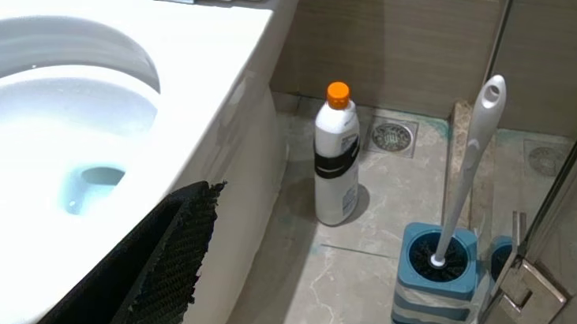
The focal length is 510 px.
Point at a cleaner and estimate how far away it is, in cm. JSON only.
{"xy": [335, 158], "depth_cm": 76.4}
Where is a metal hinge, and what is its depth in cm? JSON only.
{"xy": [533, 300], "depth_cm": 48.2}
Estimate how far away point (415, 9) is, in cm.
88.1
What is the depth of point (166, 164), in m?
0.43
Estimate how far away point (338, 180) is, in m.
0.81
